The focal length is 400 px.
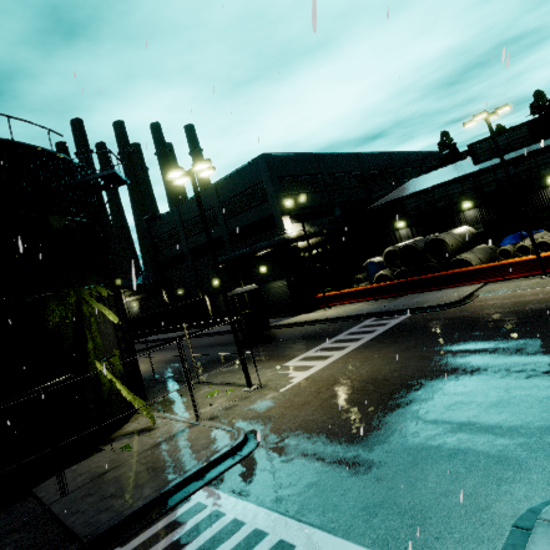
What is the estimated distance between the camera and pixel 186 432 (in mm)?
14170

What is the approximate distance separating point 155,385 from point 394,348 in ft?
44.2

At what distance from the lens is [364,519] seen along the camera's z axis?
814cm

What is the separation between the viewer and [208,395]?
1799 centimetres

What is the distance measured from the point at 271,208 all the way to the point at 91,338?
79.1ft

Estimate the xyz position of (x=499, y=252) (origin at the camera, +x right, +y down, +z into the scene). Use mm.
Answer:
(15171, -1743, 29344)

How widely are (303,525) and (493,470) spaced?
379 cm

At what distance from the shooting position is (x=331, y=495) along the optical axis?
910 cm

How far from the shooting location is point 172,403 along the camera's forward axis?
18769 millimetres

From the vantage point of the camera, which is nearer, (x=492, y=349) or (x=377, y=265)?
(x=492, y=349)

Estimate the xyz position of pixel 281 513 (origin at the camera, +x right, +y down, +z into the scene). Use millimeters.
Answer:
(49, 4839, 8908)

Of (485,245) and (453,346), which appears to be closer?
(453,346)

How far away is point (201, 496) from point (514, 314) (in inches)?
613

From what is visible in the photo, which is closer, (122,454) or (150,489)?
(150,489)

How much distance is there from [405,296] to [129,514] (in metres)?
24.7

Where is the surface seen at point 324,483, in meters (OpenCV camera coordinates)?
(1.02, 4.54, 9.62)

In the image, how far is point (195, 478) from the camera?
11.0 meters

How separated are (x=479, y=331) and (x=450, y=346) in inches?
75.9

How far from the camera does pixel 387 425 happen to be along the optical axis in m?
11.6

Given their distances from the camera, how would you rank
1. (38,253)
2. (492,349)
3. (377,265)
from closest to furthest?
(38,253) → (492,349) → (377,265)

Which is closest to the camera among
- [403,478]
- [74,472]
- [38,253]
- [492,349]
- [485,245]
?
[403,478]

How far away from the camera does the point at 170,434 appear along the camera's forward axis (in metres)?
14.3

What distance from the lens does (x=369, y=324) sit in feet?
82.7
